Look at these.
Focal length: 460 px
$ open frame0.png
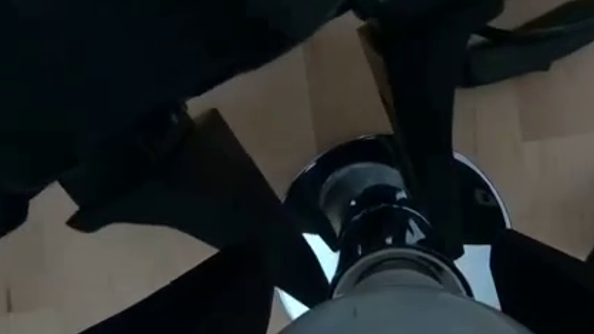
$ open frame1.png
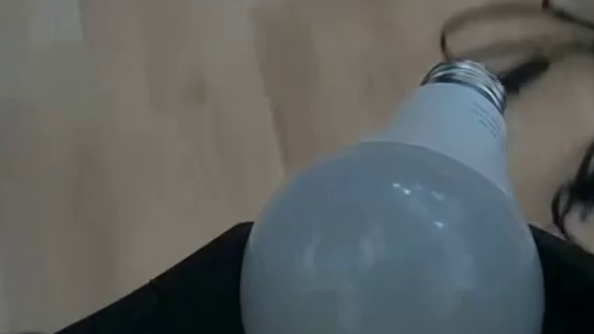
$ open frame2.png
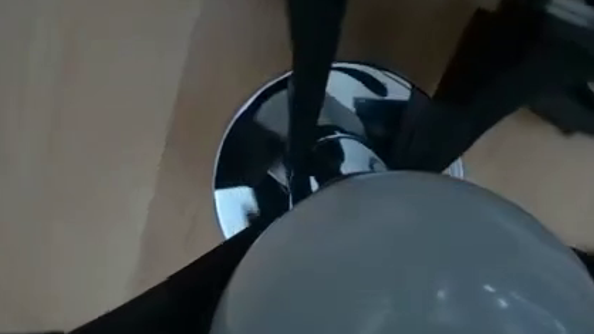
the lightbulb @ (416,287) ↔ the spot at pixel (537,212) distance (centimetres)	17.0
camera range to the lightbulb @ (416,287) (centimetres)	6.0
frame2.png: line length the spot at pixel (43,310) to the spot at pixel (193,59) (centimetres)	12.2
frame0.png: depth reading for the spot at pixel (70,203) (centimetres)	21.9
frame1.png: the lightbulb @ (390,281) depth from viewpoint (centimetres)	7.2
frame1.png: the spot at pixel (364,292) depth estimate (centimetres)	7.3
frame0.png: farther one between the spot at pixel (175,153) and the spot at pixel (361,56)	spot at pixel (361,56)
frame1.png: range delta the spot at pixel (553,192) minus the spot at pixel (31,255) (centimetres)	-4.6
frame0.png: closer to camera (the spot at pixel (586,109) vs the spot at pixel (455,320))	spot at pixel (455,320)
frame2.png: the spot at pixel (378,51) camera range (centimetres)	18.2
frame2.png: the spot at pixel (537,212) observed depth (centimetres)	20.1
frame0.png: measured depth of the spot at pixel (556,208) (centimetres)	19.1
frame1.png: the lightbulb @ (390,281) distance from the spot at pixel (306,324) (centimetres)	1.6
